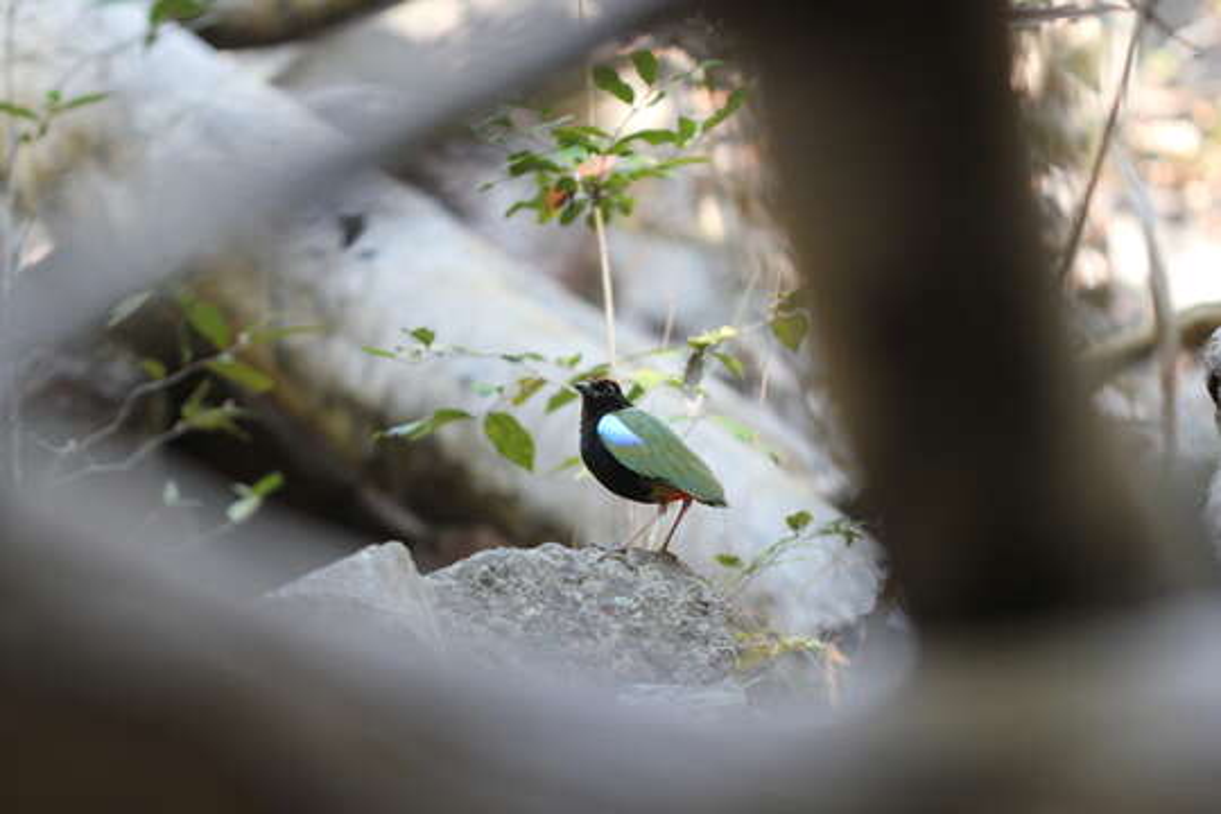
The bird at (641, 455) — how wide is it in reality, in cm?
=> About 8 cm.
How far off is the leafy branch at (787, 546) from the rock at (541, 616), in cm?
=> About 36 cm.
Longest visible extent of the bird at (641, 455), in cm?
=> About 18 cm.
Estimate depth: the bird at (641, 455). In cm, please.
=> About 190 cm.
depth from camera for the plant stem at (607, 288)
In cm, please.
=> About 221 cm.
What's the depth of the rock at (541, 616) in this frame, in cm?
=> About 187 cm.
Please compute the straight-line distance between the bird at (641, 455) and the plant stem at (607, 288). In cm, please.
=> About 36 cm.
